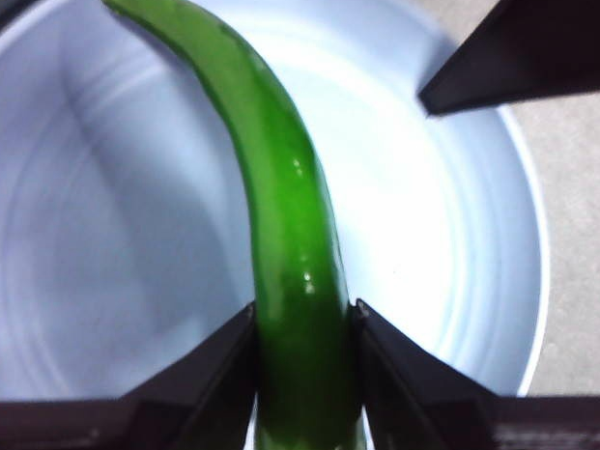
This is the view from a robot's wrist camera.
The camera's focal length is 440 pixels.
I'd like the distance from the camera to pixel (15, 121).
16.0 centimetres.
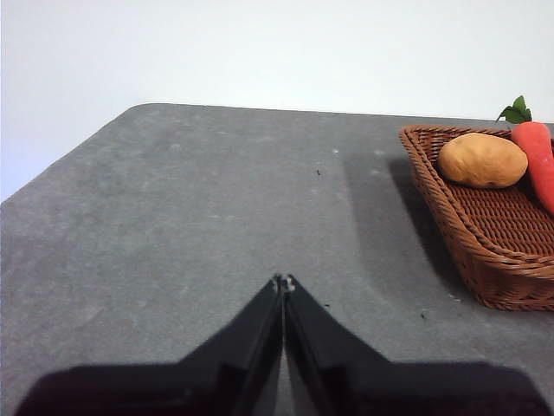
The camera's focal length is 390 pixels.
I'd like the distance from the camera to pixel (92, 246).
35.7 centimetres.
